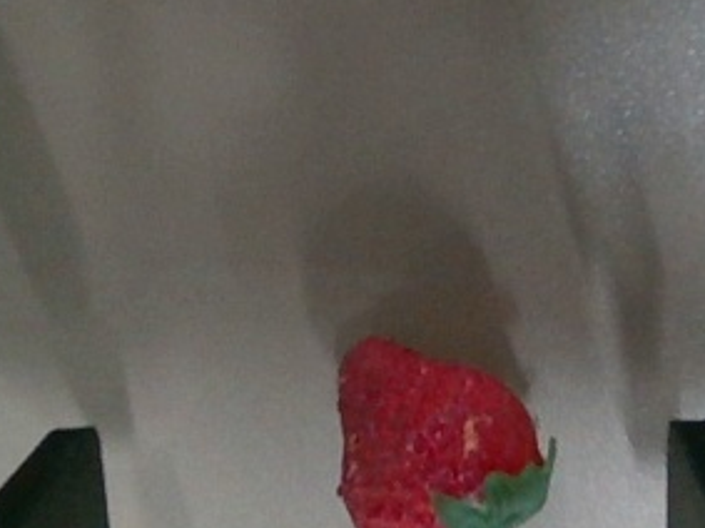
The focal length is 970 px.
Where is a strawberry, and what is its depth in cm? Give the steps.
Position in the image: (442, 469)
Opposite edges: (349, 510), (499, 383)
Apparent size = sqrt((499 - 349)^2 + (510 - 383)^2) = 197 px
Real size ≈ 2.7 cm
Distance = focal length * real size / apparent size = 970 * 2.7 / 197 = 13.3 cm
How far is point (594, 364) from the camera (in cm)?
15.0
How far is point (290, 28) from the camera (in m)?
0.142
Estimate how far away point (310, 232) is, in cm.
14.9
